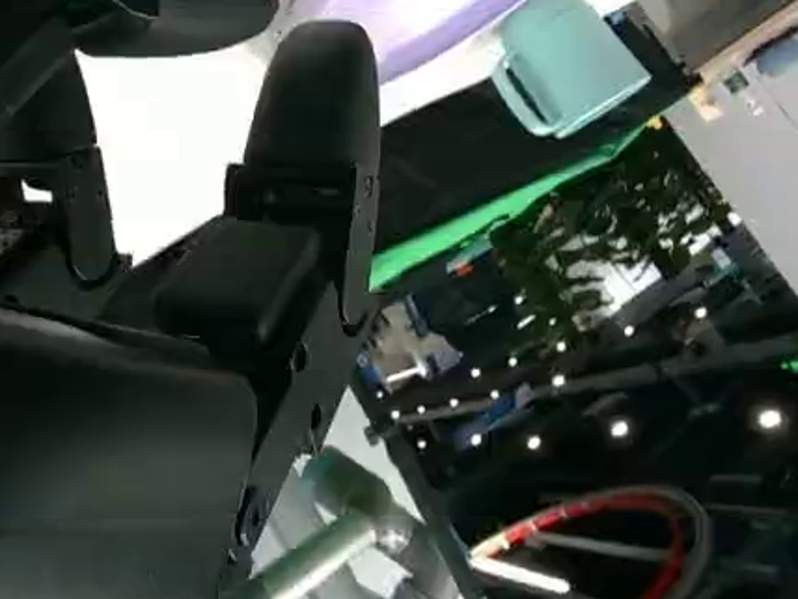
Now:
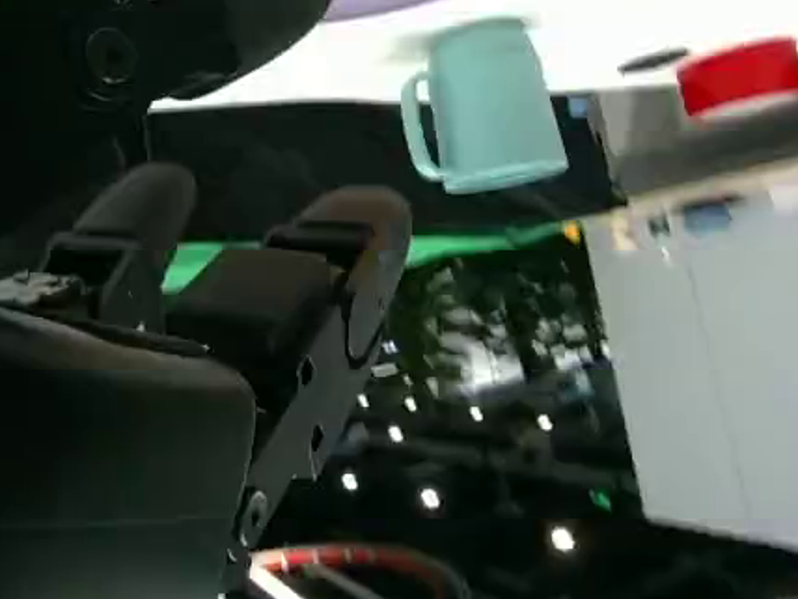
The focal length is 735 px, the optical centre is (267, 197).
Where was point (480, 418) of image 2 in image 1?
[634, 334]
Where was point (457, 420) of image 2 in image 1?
[618, 345]
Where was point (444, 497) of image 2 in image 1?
[634, 423]
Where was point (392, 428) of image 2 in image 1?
[555, 376]
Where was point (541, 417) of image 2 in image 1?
[697, 310]
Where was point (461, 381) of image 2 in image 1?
[604, 306]
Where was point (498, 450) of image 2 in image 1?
[670, 358]
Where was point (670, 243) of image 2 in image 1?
[752, 92]
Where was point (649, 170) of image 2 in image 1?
[704, 34]
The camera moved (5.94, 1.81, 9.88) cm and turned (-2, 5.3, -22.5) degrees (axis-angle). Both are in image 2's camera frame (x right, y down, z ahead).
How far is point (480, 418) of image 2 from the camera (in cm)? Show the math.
Match in image 1: (634, 334)
Lens distortion: small
With the camera's turn undone = (634, 334) rotated by (2, -5.3, 22.5) degrees = (481, 415)
Disparity in y = 415 - 418 = -3 px, too small to triangulate
Depth: about 471.3 cm
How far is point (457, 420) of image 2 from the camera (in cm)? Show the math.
Match in image 1: (618, 345)
Lens distortion: small
With the camera's turn undone = (618, 345) rotated by (2, -5.3, 22.5) degrees = (463, 419)
Disparity in x = 463 - 457 = 6 px, too small to triangulate
Depth: about 482.1 cm
